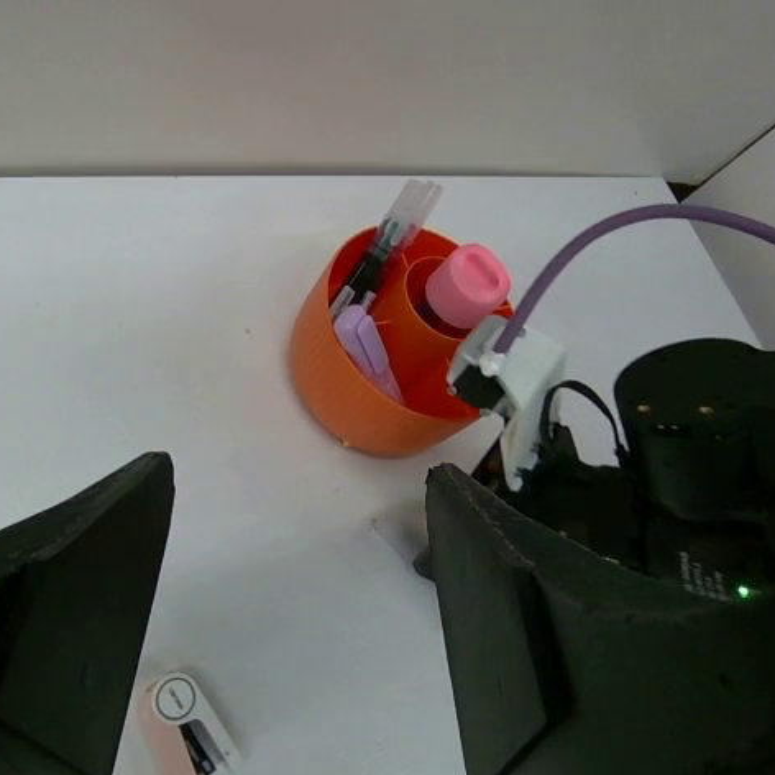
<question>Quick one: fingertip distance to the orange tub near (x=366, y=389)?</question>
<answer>25 centimeters</answer>
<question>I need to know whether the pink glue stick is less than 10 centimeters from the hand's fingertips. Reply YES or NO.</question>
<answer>NO</answer>
